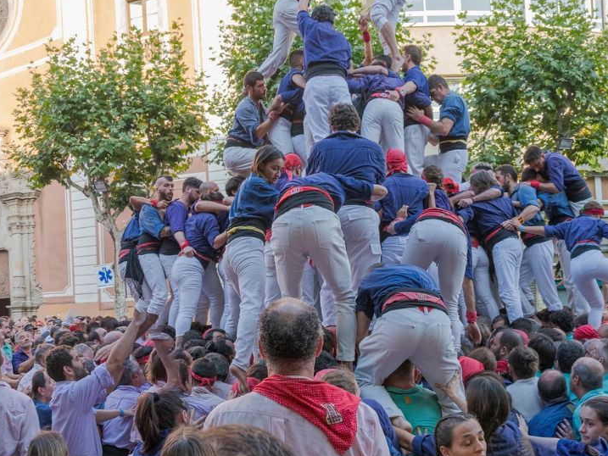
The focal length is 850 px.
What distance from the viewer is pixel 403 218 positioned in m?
8.83

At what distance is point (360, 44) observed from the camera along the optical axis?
2132 cm

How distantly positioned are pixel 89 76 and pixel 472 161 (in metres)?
11.1

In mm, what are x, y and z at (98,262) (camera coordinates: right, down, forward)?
(-7308, 1237, 30811)

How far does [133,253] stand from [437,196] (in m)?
5.54

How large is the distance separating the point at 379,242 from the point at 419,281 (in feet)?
8.54

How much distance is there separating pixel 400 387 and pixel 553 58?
17.1m

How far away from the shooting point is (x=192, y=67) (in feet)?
93.3

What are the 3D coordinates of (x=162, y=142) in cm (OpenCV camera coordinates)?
(-407, -245, 2489)

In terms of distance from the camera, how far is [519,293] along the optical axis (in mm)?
10717

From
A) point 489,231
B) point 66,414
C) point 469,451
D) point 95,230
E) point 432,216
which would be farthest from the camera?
point 95,230

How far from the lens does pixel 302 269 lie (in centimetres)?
742

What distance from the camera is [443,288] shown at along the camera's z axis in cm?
808

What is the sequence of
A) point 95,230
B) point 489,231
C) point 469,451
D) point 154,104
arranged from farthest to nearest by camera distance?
point 95,230 > point 154,104 > point 489,231 > point 469,451

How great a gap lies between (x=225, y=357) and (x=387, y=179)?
2785 mm

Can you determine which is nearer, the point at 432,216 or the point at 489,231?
the point at 432,216

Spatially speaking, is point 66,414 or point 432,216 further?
point 432,216

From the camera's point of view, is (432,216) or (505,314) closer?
(432,216)

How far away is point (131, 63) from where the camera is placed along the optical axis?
2479cm

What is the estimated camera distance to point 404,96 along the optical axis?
1084 cm

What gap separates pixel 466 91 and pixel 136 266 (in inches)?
543

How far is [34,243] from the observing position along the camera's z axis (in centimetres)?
3333

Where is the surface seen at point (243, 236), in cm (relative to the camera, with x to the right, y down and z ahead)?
(-61, 9, 867)
